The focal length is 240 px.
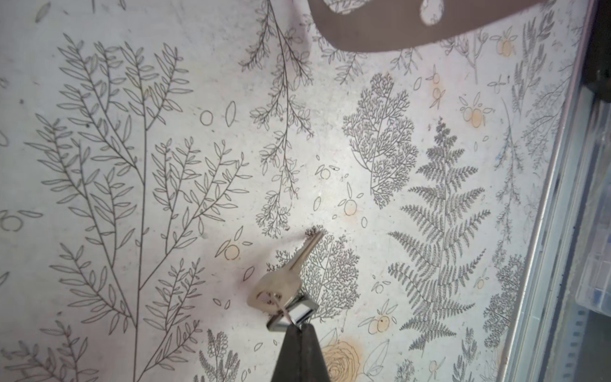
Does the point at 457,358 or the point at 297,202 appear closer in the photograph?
the point at 297,202

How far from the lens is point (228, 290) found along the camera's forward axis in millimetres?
123

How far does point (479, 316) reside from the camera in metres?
0.20

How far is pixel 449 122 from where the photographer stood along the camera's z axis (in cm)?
17.4

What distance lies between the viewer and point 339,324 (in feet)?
0.49

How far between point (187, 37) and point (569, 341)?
428mm

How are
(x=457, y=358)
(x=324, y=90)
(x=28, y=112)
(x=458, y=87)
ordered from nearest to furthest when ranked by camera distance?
(x=28, y=112) → (x=324, y=90) → (x=458, y=87) → (x=457, y=358)

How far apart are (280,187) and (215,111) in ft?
0.15

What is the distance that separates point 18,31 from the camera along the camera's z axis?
8.8cm

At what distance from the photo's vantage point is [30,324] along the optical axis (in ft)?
0.31

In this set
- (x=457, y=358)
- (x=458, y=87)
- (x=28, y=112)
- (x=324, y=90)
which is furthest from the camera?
(x=457, y=358)

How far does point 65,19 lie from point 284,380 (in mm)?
143

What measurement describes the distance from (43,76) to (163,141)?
44 mm

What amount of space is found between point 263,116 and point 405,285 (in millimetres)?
141

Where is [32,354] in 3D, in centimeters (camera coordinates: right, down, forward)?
(-11.2, 6.3, 9.5)

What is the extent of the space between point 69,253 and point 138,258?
25 millimetres

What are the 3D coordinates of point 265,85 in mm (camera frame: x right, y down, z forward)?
(-20, -49, 123)

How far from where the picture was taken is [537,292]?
23.5 cm

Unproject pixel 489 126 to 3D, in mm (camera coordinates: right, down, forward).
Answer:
(142, -46, 190)

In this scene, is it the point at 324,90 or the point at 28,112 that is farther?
the point at 324,90

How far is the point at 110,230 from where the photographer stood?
10.2 cm

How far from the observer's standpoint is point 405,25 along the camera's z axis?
0.15 metres
